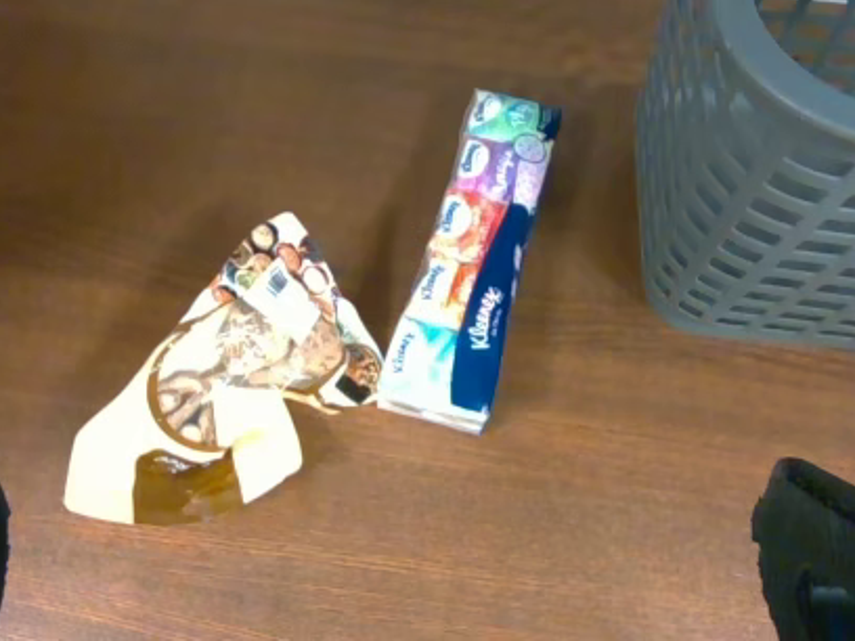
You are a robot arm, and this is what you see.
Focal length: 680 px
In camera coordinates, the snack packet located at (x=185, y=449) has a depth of 423 millimeters.
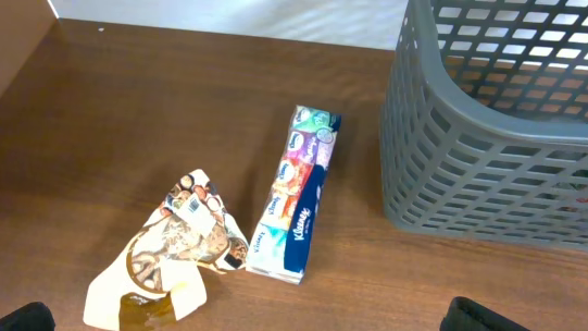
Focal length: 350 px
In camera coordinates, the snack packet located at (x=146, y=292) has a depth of 423 millimeters.
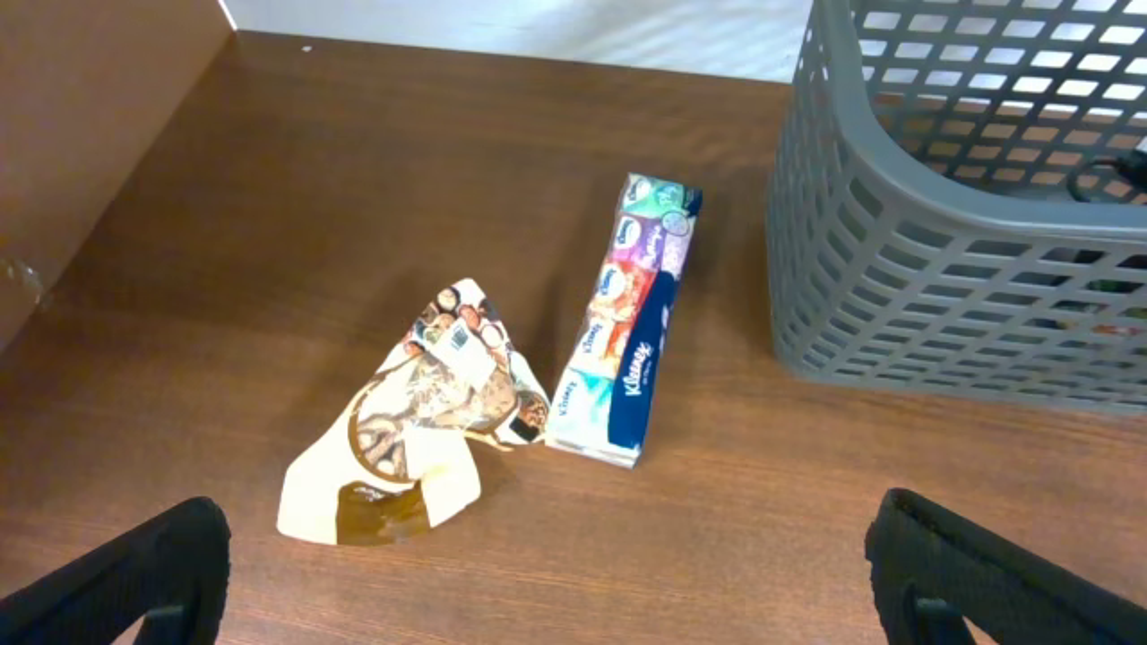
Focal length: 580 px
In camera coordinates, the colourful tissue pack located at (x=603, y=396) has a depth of 440 millimeters.
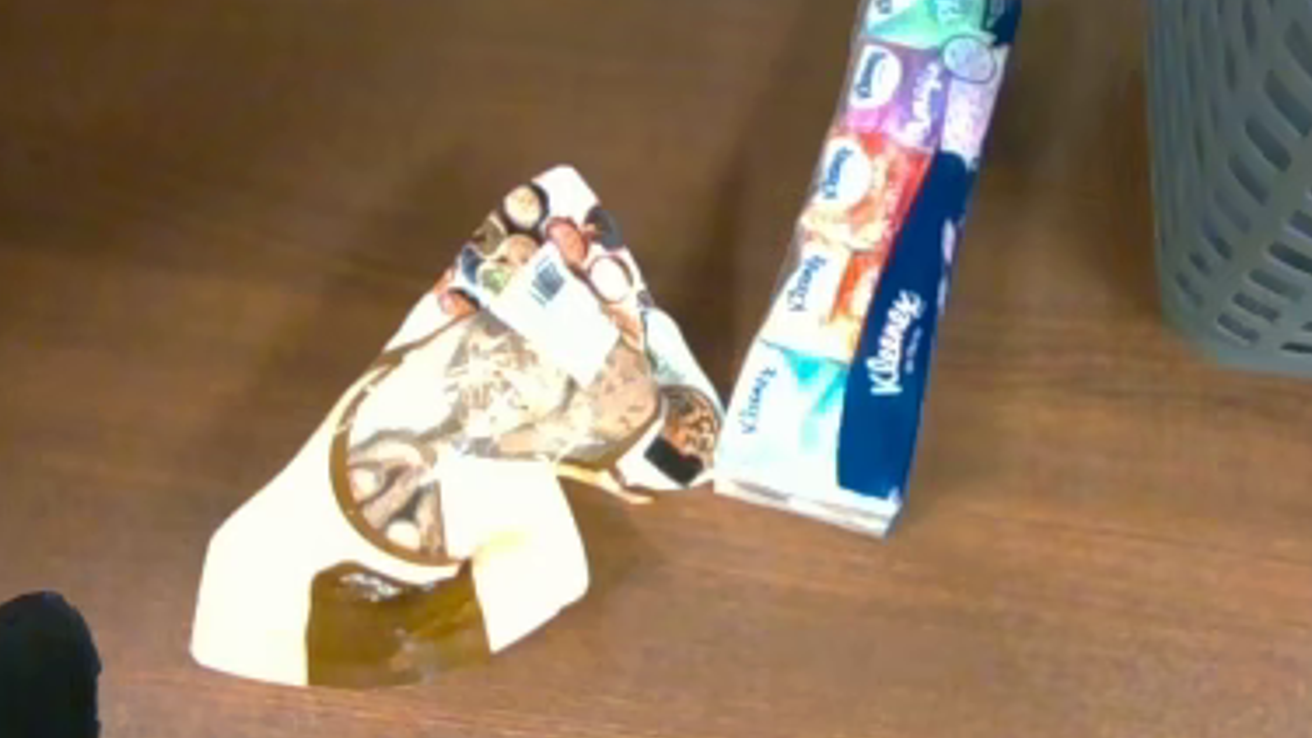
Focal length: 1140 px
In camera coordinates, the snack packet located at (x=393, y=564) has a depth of 423 millimeters.
